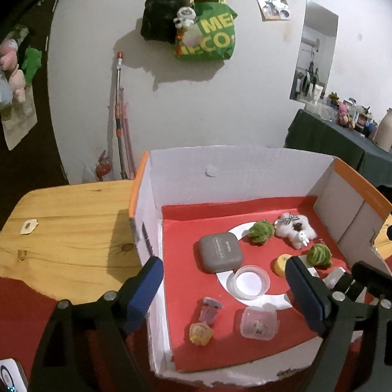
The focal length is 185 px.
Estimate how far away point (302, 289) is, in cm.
8.0
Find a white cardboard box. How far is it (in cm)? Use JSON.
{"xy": [238, 169], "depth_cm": 24.0}
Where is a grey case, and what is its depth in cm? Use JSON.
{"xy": [221, 252], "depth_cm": 20.9}
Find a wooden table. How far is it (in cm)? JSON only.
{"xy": [67, 229], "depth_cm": 22.4}
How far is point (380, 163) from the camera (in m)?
0.692
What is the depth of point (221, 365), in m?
0.125
